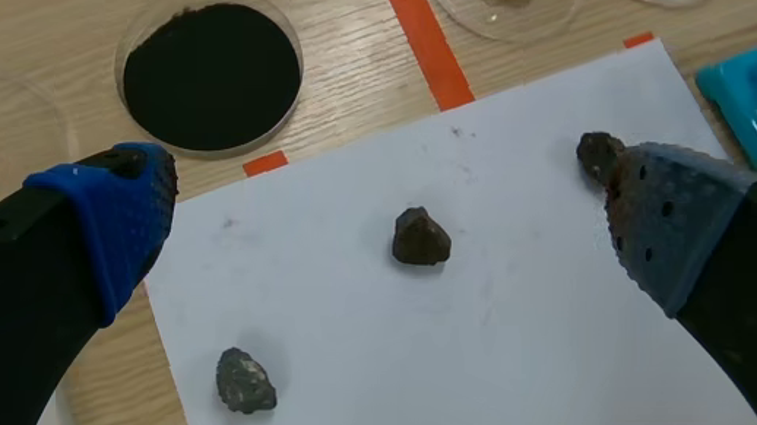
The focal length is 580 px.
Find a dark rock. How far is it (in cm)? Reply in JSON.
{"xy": [246, 390], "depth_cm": 22.3}
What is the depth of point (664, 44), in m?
0.318
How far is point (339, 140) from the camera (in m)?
0.279
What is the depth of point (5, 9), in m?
0.280
